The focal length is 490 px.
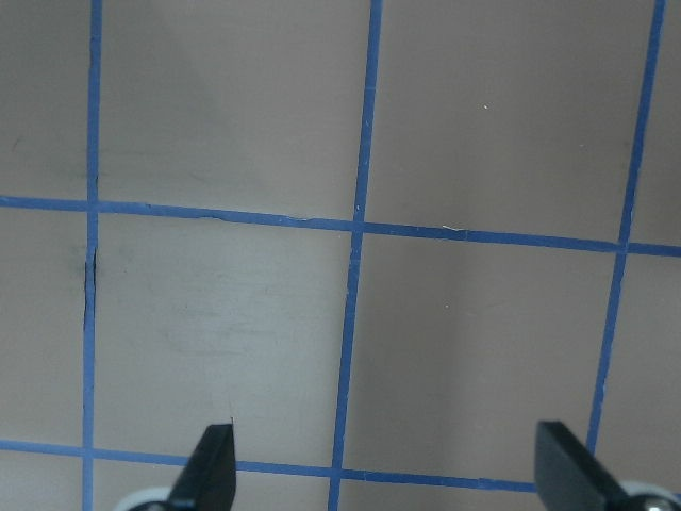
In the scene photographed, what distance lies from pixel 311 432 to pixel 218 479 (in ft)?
1.186

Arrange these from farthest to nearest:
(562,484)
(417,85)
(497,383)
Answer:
(497,383), (417,85), (562,484)

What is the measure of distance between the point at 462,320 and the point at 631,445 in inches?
8.10

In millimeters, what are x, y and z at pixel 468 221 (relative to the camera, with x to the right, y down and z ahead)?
(113, -32, 446)

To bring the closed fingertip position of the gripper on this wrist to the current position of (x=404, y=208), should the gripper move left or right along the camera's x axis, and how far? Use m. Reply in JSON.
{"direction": "right", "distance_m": 0.043}

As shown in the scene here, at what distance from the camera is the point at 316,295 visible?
1.494 ft

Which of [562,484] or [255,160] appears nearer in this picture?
[562,484]

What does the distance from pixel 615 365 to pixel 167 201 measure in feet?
1.445

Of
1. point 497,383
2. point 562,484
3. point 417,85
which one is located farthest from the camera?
point 497,383

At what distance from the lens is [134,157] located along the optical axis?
0.441 metres

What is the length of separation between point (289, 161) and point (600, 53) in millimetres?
286

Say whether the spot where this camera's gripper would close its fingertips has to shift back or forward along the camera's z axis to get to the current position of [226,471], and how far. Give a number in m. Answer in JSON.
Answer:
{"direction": "back", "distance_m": 0.025}

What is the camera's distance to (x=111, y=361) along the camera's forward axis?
465 millimetres

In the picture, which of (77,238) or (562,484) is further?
(77,238)

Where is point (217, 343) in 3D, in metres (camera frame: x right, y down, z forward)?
(-0.118, 0.080, 0.462)

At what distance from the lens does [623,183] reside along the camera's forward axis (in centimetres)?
44.0

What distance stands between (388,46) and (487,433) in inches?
14.45

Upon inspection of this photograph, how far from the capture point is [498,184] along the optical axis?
44.1cm

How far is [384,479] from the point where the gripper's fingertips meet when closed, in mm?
355

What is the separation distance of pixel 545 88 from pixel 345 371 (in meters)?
0.310

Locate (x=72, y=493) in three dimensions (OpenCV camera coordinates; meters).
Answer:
(-0.265, 0.231, 0.482)

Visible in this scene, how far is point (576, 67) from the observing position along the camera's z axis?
428 mm

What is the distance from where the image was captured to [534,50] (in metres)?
0.427

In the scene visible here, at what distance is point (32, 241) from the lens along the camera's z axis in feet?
1.480

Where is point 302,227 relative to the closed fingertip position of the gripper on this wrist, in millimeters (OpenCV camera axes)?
(-49, -85, 287)

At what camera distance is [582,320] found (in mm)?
456

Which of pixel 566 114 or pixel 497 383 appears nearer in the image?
pixel 566 114
